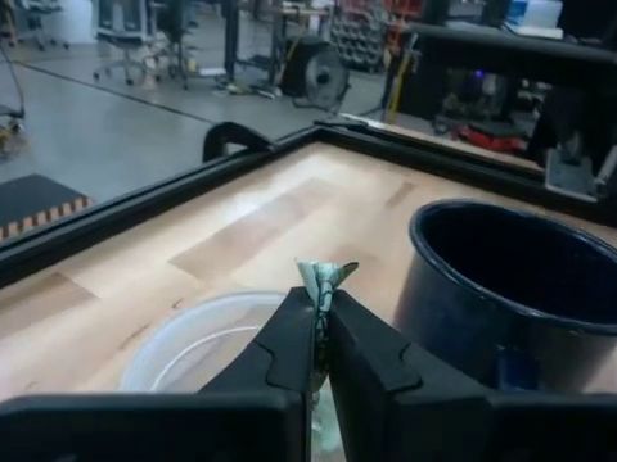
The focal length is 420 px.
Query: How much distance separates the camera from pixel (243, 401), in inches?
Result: Around 1.4 in.
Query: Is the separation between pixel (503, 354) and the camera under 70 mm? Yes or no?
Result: no
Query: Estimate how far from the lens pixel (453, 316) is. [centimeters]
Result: The depth is 17.4 cm.
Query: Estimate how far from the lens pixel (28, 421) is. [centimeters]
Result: Its depth is about 3.4 cm.
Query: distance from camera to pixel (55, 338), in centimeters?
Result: Depth: 22.4 cm.
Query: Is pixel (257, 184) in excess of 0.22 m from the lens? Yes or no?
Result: yes
